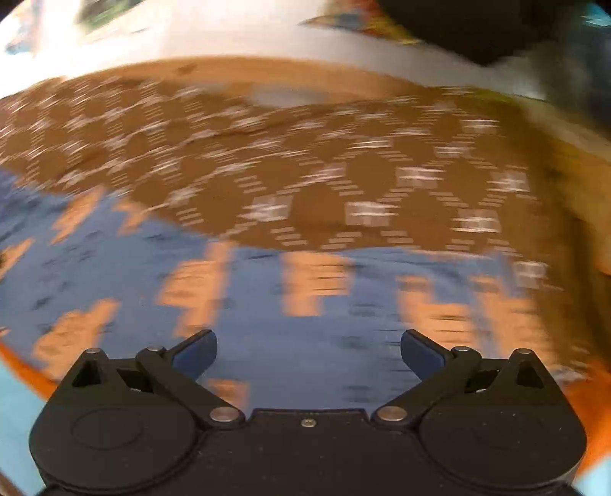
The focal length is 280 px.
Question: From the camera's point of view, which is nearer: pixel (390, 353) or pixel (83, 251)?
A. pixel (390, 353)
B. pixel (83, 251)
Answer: A. pixel (390, 353)

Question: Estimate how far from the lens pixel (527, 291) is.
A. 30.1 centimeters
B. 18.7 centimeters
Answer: B. 18.7 centimeters

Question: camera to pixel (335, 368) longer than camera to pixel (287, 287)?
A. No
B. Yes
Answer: A. No

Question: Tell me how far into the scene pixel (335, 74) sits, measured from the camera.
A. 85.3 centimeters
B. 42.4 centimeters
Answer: B. 42.4 centimeters

